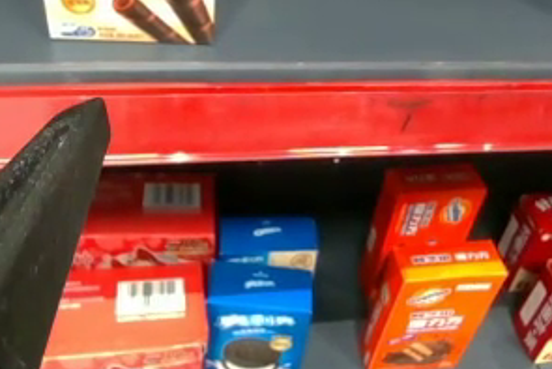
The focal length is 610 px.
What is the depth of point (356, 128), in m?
0.336
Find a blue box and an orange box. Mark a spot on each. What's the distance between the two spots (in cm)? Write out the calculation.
Blue box: pixel (262, 295), depth ≈ 55.6 cm
Orange box: pixel (440, 283), depth ≈ 56.1 cm
Gap across the image ≈ 16.3 cm
Depth gap = 56.1 - 55.6 = 0.5 cm
Total distance = √(gap across the image² + depth gap²) = √(16.3² + 0.5²) = 16.3 cm
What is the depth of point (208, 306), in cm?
54.7
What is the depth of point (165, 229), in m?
0.566
